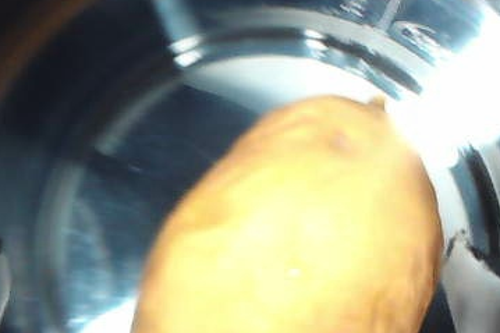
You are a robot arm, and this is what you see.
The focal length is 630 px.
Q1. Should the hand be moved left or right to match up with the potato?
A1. Right

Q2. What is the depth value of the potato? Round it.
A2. ~0.12 meters

